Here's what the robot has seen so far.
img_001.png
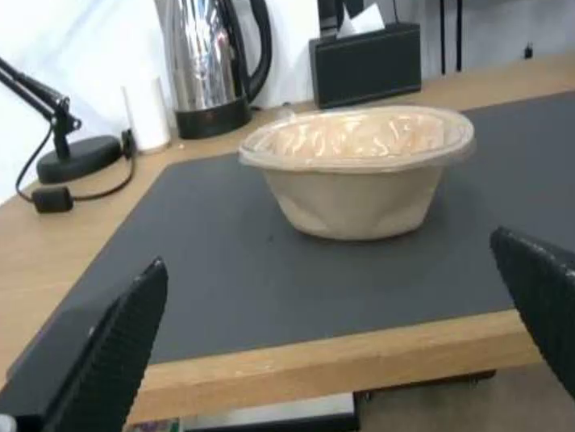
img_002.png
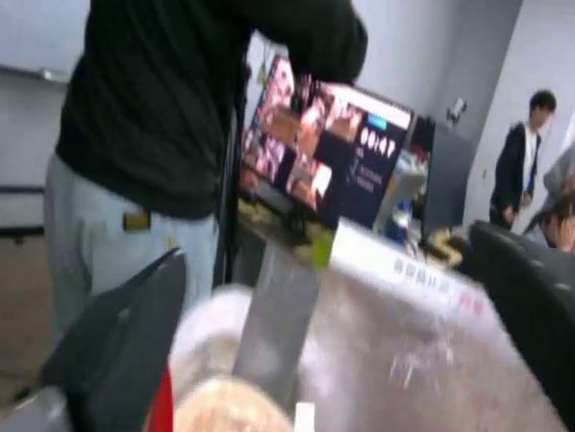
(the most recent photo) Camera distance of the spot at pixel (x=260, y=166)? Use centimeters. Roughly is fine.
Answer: 138
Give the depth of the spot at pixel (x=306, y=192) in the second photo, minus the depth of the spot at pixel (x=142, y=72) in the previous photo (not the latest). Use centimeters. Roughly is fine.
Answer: 40
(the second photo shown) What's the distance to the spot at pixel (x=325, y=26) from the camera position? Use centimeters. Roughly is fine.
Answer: 70
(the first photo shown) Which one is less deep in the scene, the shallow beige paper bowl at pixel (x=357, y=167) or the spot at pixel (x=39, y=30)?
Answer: shallow beige paper bowl at pixel (x=357, y=167)
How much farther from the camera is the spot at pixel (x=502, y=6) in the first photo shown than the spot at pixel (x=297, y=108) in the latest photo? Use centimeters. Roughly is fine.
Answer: 118
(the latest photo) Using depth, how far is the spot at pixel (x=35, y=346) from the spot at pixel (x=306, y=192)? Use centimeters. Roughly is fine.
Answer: 125
